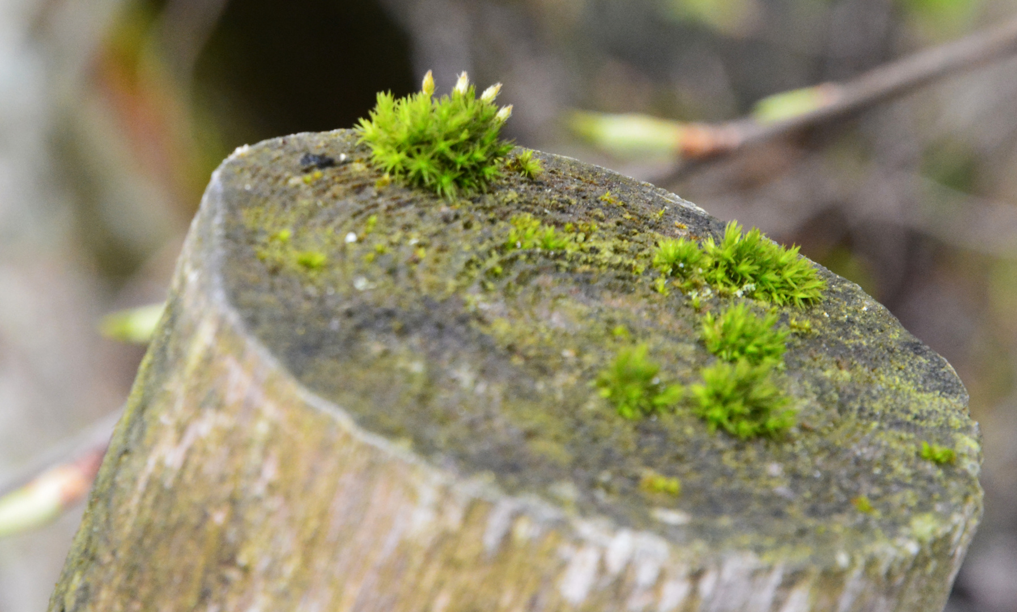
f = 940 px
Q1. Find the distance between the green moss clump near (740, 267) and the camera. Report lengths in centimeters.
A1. approximately 10.3 centimeters

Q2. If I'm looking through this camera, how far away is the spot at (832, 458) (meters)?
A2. approximately 0.086 meters

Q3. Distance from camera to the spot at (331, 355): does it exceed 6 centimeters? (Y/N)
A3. Y

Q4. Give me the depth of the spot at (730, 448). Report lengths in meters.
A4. approximately 0.084 meters

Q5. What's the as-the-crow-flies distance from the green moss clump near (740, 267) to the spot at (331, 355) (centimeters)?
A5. approximately 4.8 centimeters

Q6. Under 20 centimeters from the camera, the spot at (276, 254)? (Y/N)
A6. Y

